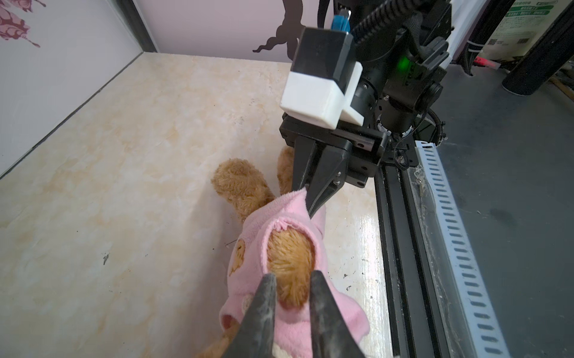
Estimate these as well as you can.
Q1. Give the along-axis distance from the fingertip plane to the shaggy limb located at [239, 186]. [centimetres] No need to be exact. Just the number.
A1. 16

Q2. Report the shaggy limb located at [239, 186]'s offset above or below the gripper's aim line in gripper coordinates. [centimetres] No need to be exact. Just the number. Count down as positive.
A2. 4

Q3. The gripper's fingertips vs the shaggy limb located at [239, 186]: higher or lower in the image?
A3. lower

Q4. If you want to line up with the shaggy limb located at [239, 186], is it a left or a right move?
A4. left

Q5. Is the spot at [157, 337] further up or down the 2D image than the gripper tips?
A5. down

